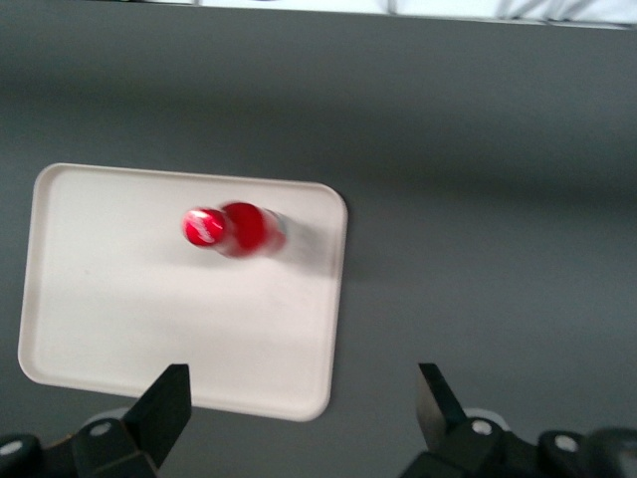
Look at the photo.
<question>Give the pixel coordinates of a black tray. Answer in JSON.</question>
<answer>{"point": null}</answer>
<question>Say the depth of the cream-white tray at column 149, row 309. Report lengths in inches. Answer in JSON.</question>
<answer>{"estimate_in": 17.9}</answer>
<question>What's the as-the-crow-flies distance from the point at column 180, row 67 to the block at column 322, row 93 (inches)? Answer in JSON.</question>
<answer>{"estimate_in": null}</answer>
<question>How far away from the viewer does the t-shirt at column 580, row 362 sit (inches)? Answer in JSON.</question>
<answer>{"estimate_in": null}</answer>
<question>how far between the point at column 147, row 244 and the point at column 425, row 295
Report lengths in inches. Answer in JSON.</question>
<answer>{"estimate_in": 13.0}</answer>
